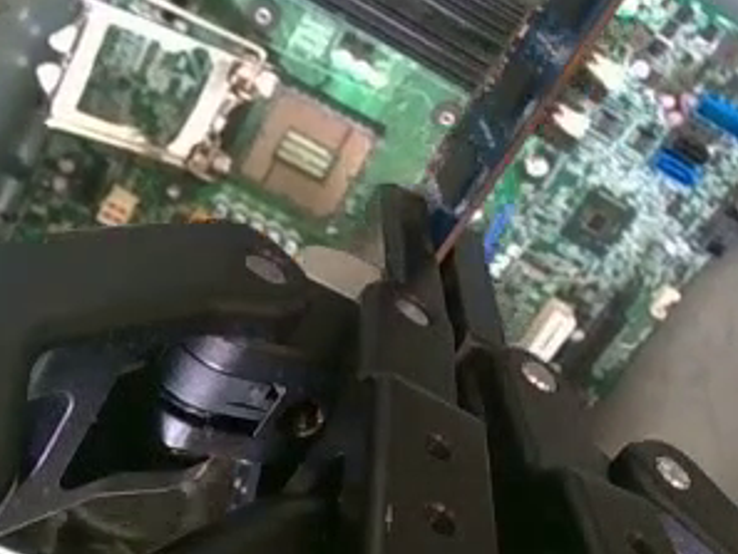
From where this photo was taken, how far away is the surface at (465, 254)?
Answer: The surface at (465, 254) sits about 5.8 in away.
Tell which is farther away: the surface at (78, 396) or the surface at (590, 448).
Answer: Farther: the surface at (590, 448)
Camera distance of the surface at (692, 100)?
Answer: Depth: 13.6 in.
